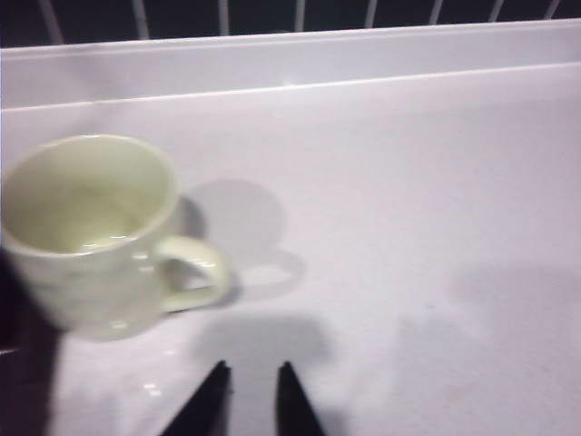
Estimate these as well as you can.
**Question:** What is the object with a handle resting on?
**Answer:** The cream-coloured mug is resting on a white surface.

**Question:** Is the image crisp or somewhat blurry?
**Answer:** Somewhat blurry

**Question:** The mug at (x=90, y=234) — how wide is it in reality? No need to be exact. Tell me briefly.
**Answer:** The mug at (x=90, y=234) is approximately 9 cm in width.

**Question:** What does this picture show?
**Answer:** A pale cream mug stands on a white surface with dark tiles behind it, and two dark gripper tips show at the bottom edge.

